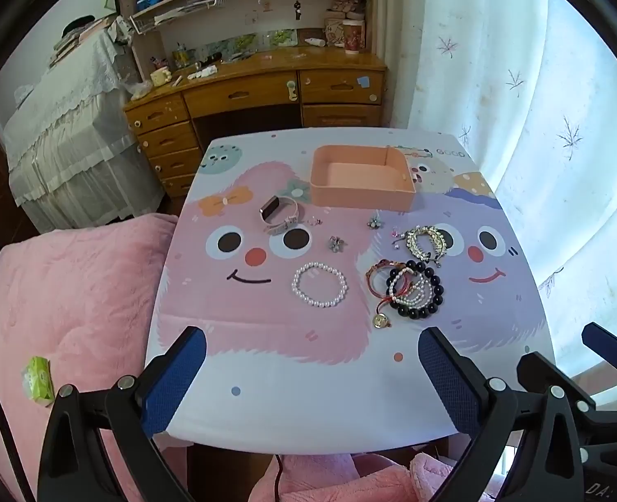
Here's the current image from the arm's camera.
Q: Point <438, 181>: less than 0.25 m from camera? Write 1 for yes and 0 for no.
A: 0
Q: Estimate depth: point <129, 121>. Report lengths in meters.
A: 0.876 m
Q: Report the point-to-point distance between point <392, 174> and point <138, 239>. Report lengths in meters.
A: 0.672 m
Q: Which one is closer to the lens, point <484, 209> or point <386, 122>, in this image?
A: Point <484, 209>
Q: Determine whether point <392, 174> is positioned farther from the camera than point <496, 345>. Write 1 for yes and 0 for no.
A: 1
